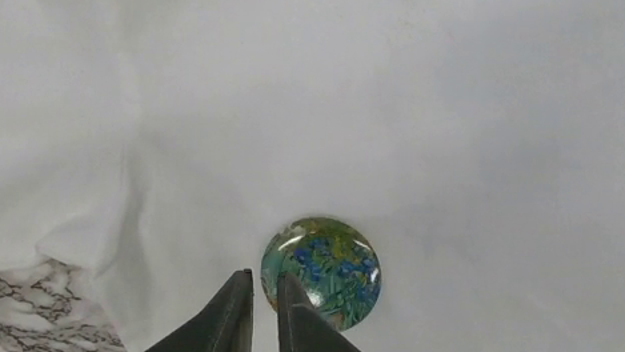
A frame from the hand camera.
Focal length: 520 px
tool tip to the white T-shirt seen at [115, 86] along axis ... 7.7 centimetres
the white T-shirt seen at [115, 86] left or right of hand ... Left
